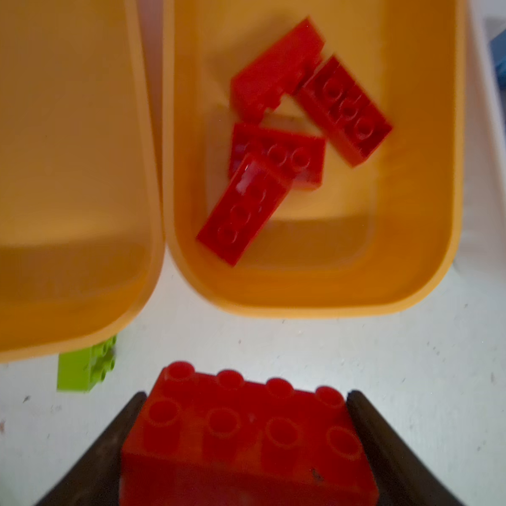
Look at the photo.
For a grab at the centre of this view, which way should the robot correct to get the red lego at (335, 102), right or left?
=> Right.
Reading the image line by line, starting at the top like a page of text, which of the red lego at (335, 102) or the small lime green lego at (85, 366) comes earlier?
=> The red lego.
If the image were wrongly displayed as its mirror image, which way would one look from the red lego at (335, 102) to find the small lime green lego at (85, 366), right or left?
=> Right.
